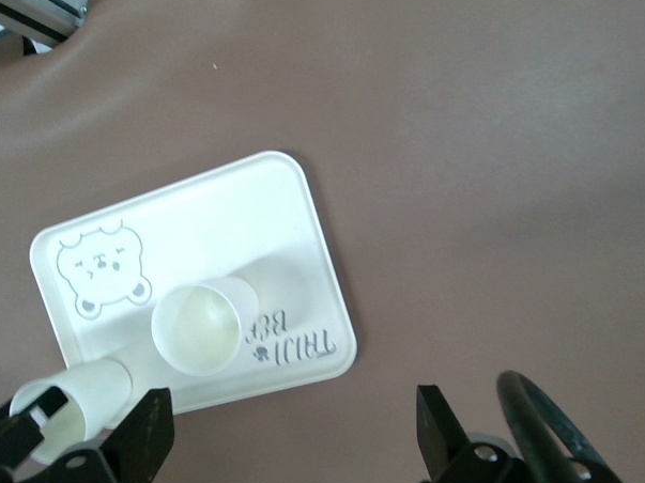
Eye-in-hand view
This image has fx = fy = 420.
**Question:** Can you tell me whether moving the gripper 7 inches forward would leave its fingertips short of the cup? Answer yes or no.
**Answer:** yes

**Question:** Could you work out how the cup located at column 201, row 317 must move to reach the tray located at column 241, row 219, in terms of the camera's left/right, up/down and forward/back?
**Answer:** right: 1.4 inches, up: 3.7 inches, forward: 0.5 inches

